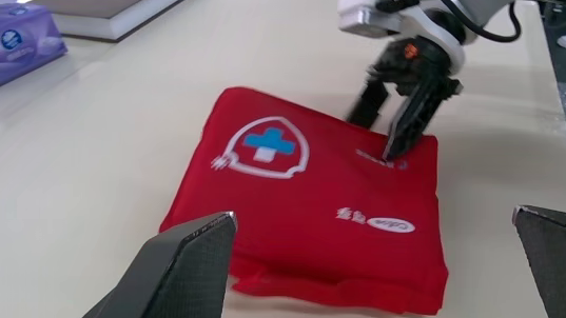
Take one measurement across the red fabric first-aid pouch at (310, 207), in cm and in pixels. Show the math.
Actual size ≈ 16.3 cm
Edge pixels: (184, 174), (439, 241)
Size in pixels = √((439 − 184)² + (241 − 174)²) = 264 px
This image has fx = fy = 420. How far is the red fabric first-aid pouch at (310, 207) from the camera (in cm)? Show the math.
Distance = focal length × actual size / size in pixels = 420 × 16.3 / 264 = 25.9 cm
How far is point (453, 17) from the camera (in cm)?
32.2
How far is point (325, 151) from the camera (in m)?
0.285
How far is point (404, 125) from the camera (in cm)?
30.9
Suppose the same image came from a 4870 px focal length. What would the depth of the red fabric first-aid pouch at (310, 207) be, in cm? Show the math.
Distance = focal length × actual size / size in pixels = 4870 × 16.3 / 264 = 300.7 cm
